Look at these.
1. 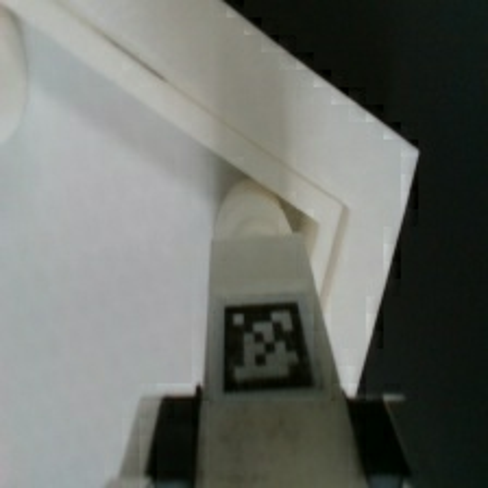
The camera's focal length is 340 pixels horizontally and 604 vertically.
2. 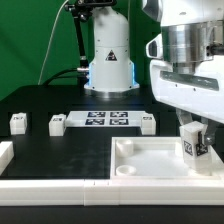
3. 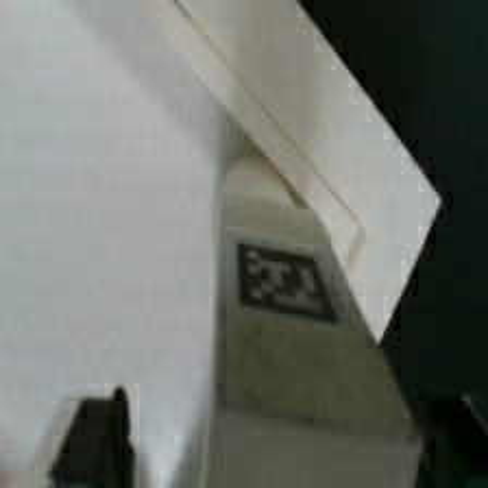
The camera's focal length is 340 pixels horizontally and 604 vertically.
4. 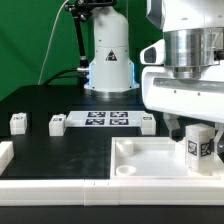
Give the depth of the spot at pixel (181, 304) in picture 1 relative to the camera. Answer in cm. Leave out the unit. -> 15.6
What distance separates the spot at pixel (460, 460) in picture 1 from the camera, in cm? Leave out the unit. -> 18.0
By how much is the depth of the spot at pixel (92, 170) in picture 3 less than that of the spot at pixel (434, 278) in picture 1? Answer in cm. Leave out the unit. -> 3.3
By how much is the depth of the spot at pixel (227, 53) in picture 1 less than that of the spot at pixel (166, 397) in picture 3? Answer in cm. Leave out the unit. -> 3.6
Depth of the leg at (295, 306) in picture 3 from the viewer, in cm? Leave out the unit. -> 6.9
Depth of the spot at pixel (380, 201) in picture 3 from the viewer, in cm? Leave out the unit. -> 11.9
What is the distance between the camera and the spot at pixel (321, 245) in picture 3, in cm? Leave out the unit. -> 9.3
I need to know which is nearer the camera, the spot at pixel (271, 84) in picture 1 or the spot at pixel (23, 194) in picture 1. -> spot at pixel (271, 84) in picture 1
